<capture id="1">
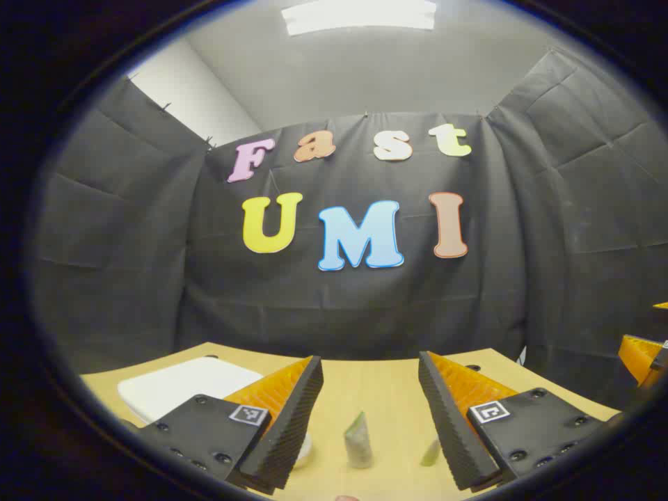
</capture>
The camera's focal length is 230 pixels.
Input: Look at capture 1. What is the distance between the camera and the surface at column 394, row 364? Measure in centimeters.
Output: 50.0
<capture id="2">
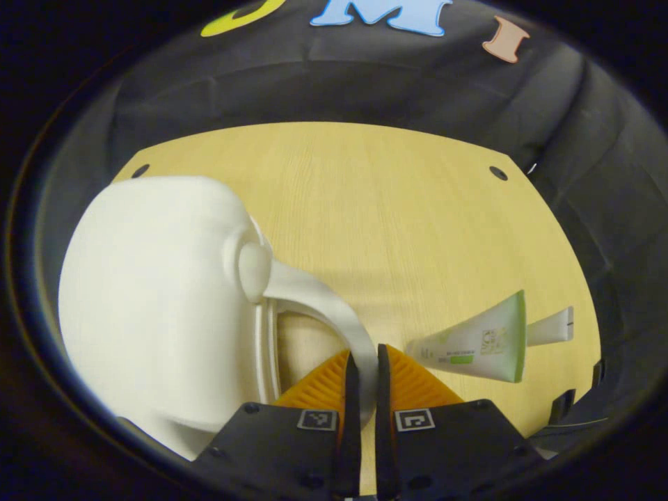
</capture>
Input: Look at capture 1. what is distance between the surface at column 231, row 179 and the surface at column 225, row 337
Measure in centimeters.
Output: 83.0
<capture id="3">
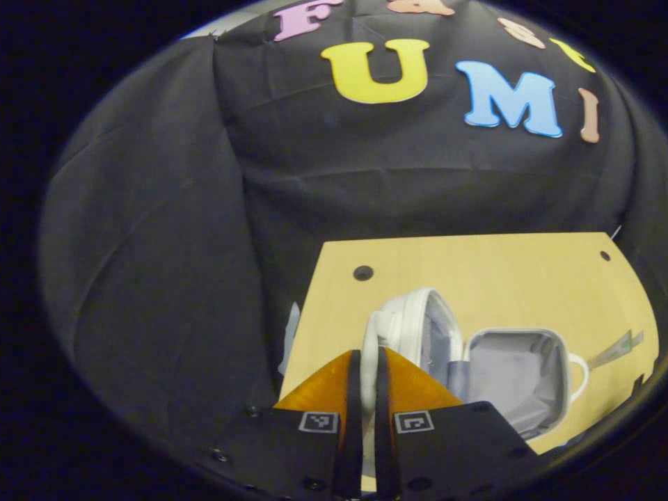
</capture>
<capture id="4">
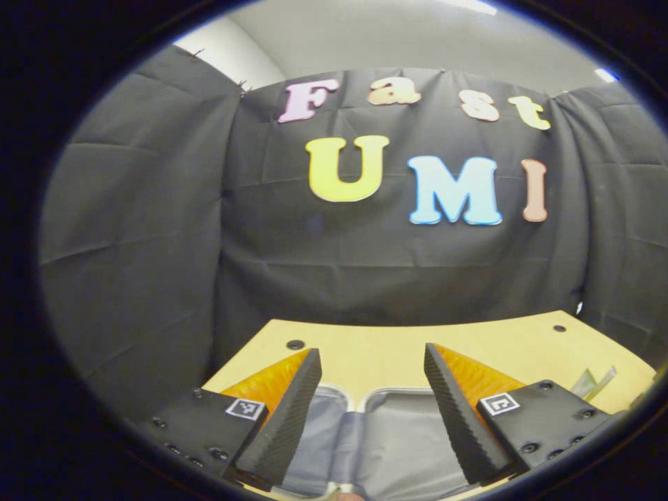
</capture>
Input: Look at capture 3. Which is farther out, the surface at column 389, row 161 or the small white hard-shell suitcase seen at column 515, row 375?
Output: surface at column 389, row 161
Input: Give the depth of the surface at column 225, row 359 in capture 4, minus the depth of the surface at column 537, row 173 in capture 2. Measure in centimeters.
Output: 58.0
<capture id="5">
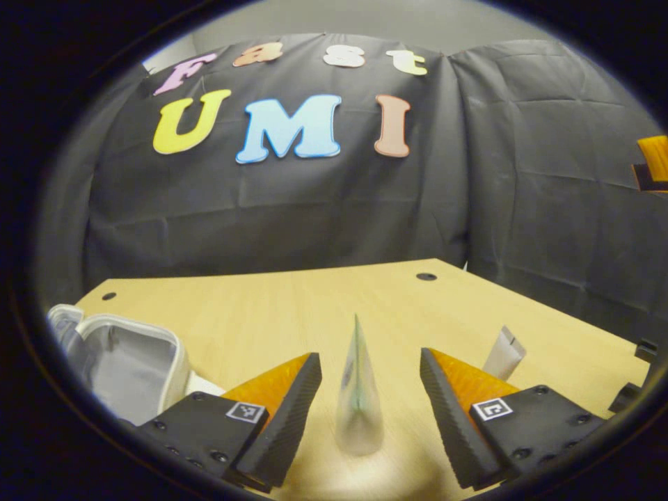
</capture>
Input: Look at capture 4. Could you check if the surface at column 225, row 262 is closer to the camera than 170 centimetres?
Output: Yes.
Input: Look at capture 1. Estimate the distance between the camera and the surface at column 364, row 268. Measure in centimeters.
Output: 78.3
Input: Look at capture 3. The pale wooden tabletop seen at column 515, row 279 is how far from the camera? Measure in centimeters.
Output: 50.8
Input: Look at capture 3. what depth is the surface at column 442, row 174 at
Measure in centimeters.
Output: 77.2
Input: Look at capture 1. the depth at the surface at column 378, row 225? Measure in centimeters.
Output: 79.4
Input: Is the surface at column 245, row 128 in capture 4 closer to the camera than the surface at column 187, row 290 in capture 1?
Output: No.
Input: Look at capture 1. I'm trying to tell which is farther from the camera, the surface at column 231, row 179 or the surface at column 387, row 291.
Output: surface at column 231, row 179
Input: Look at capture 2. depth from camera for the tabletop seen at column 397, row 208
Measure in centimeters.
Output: 34.8
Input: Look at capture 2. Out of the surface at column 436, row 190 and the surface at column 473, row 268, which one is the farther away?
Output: surface at column 436, row 190
